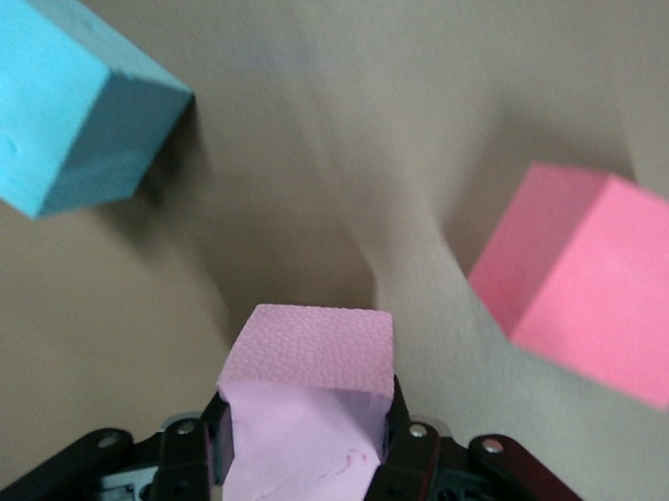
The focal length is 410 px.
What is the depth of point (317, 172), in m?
0.182
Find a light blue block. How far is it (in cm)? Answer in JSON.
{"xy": [89, 106], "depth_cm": 12.4}
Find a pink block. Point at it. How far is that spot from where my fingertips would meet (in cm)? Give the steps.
Where the fingertips would meet: pixel (312, 407), depth ≈ 16.4 cm
Pink block: pixel (570, 273), depth ≈ 12.5 cm
Forward = object depth - fingertip depth = 12.5 - 16.4 = -3.9 cm
Right of the fingertips ≈ 8.2 cm
Down from the fingertips ≈ -5.6 cm
Distance = √(forward² + right² + down²) = √((-3.9)² + 8.2² + (-5.6)²) = 10.7 cm
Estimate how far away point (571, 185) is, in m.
0.136
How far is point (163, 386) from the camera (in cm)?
22.2
